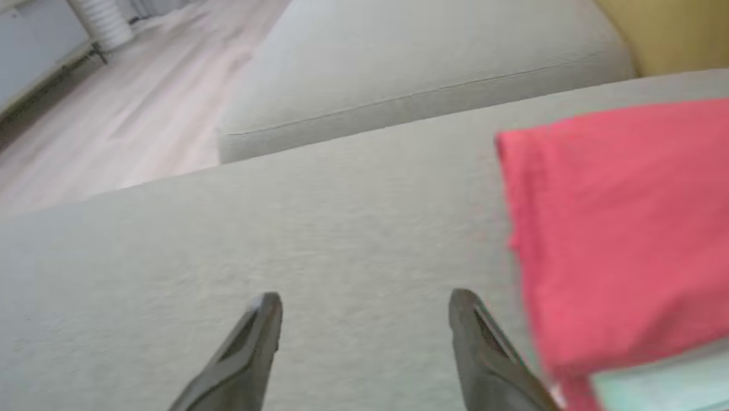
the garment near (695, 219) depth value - 0.15 meters.
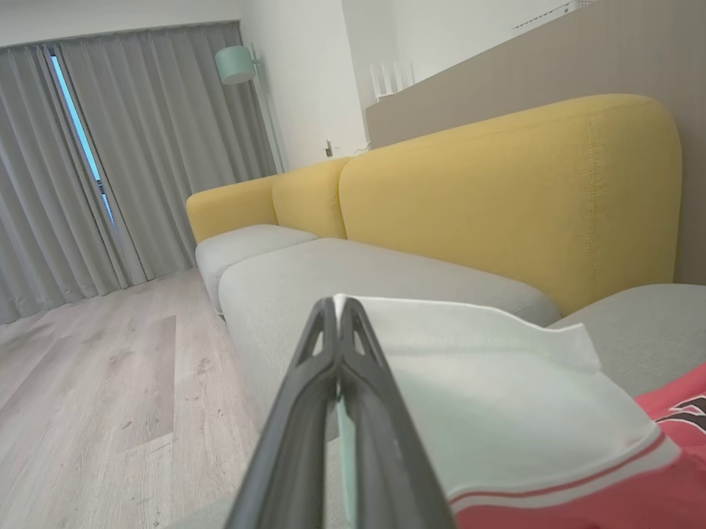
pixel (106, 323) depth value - 2.17 meters.
